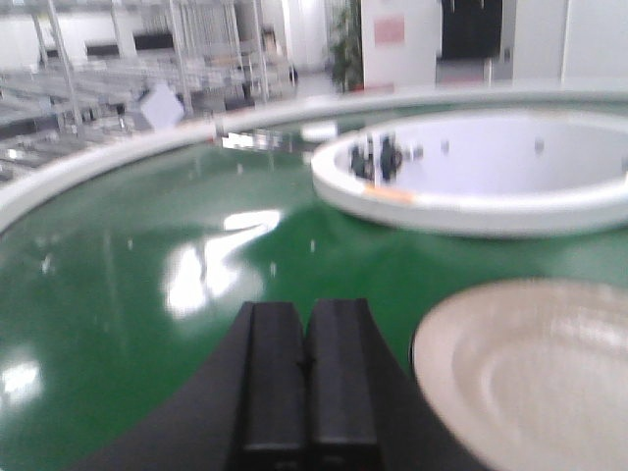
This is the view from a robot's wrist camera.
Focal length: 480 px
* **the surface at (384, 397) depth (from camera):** 3 inches.
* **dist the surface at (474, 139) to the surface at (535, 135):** 5 inches.
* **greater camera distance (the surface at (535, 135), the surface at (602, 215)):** The surface at (535, 135).
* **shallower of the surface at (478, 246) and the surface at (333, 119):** The surface at (478, 246).
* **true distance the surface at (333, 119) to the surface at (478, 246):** 36 inches.
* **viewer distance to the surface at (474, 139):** 43 inches.
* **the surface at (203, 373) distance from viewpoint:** 4 inches.
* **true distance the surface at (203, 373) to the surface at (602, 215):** 24 inches.
